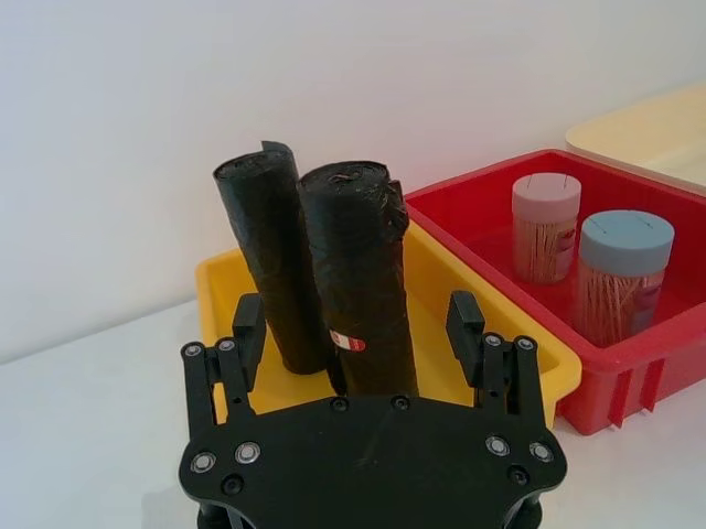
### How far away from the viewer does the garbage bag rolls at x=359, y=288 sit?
Roughly 21.6 cm from the viewpoint.

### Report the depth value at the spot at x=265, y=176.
Approximately 24.4 cm.

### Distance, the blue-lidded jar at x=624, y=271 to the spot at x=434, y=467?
I get 22.2 cm.

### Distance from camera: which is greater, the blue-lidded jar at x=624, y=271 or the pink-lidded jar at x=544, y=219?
The pink-lidded jar, by depth.

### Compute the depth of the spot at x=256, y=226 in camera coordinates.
About 25.6 cm from the camera.

